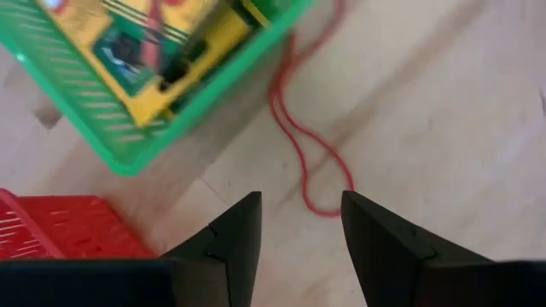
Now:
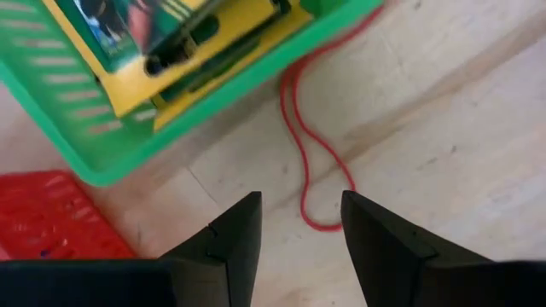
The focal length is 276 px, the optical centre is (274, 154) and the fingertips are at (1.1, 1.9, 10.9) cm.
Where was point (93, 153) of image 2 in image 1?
[122, 154]
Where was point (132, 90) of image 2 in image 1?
[149, 105]
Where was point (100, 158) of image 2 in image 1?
[127, 157]
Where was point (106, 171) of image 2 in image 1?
[131, 165]
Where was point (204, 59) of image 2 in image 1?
[200, 72]
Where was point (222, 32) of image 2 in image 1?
[211, 51]
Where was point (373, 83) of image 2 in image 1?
[346, 78]
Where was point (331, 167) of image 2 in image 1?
[324, 157]
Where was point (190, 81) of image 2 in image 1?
[191, 93]
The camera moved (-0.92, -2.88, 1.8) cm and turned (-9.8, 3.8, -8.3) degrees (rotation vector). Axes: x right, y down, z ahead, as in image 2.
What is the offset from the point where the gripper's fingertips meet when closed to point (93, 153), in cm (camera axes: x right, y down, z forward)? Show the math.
Match in image 1: (122, 154)
Lens distortion: small
With the camera's turn undone = (122, 154) rotated by (9.8, -3.8, 8.3) degrees = (99, 81)
Shift in y = 81 − 153 = -72 px
Pixels from centre = 81 − 154 = -73 px
Depth = (focal length × move down − pixels from centre × move ahead) ÷ shift = (276 × (-2.88) − (-73) × 1.8) ÷ (-72) = (-794.88 − (-131.4)) ÷ (-72) = -663.48 ÷ (-72) = 9.2 cm
Right of the camera = (x − centre x) × depth ÷ focal length = (93 − 274) × 9.2 ÷ 276 = -6.0 cm
Down from the camera = (y − centre y) × depth ÷ focal length = (153 − 154) × 9.2 ÷ 276 = 0.0 cm
From the fingertips = (right, down, depth) − fingertips = (-6.0, 0.0, 9.2) − (1.1, 1.9, 10.9) = (-7.1, -1.9, -1.7) cm
Between the fingers? no
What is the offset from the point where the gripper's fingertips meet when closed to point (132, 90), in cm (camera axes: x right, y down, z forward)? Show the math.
Match in image 1: (149, 105)
Lens distortion: small
With the camera's turn undone = (149, 105) rotated by (9.8, -3.8, 8.3) degrees = (132, 31)
Shift in y = 31 − 90 = -59 px
Pixels from centre = 31 − 154 = -123 px
Depth = (focal length × move down − pixels from centre × move ahead) ÷ shift = (276 × (-2.88) − (-123) × 1.8) ÷ (-59) = (-794.88 − (-221.4)) ÷ (-59) = -573.48 ÷ (-59) = 9.7 cm
Right of the camera = (x − centre x) × depth ÷ focal length = (132 − 274) × 9.7 ÷ 276 = -5.0 cm
Down from the camera = (y − centre y) × depth ÷ focal length = (90 − 154) × 9.7 ÷ 276 = -2.2 cm
From the fingertips = (right, down, depth) − fingertips = (-5.0, -2.2, 9.7) − (1.1, 1.9, 10.9) = (-6.1, -4.1, -1.2) cm
Between the fingers? no
